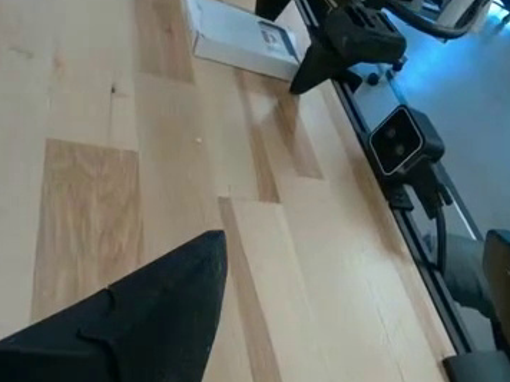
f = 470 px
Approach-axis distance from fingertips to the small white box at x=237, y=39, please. The remaining forward travel before the fingers are even with the small white box at x=237, y=39 is 281 millimeters.
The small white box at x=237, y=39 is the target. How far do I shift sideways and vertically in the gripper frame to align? Aligning the claw with the small white box at x=237, y=39 in the gripper's own frame takes 77 millimeters left and 29 millimeters up.
